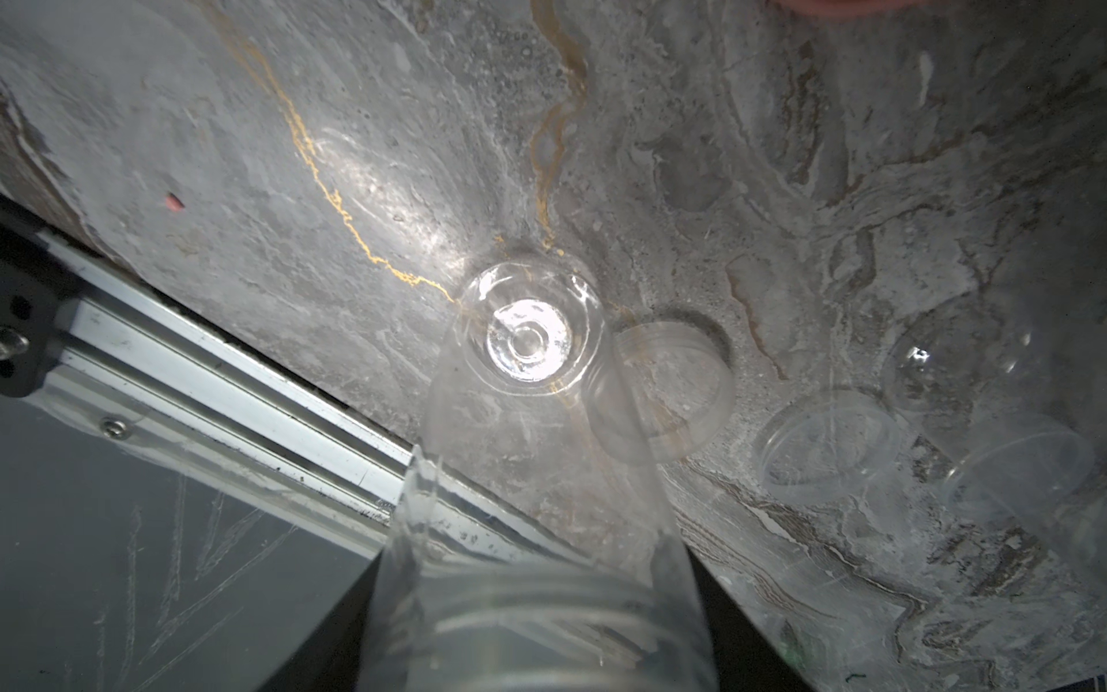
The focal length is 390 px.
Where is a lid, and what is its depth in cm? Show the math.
Pixel: (665, 395)
Endpoints: (637, 400), (728, 365)
Apparent span = sqrt((728 - 637)^2 + (400 - 365)^2) = 97 px
True span: about 4.4 cm
Distance = focal length * true span / apparent span = 390 * 4.4 / 97 = 17.7 cm
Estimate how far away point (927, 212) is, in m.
0.147
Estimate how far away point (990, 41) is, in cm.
12.1
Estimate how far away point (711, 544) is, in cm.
24.9
